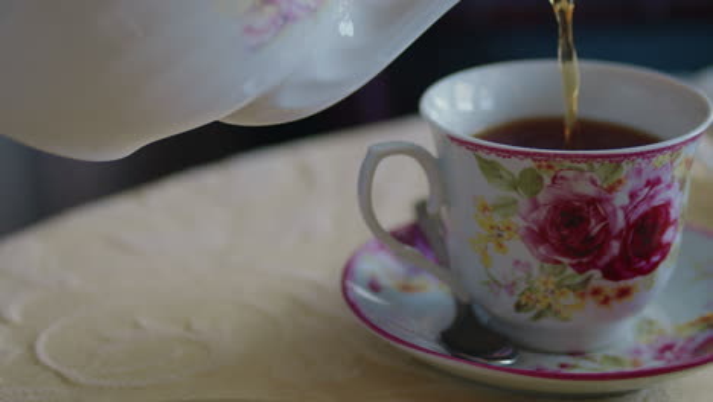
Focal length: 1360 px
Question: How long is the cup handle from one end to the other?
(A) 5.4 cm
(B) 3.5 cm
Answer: (A) 5.4 cm

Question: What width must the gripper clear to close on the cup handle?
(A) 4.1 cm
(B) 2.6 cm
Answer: (B) 2.6 cm

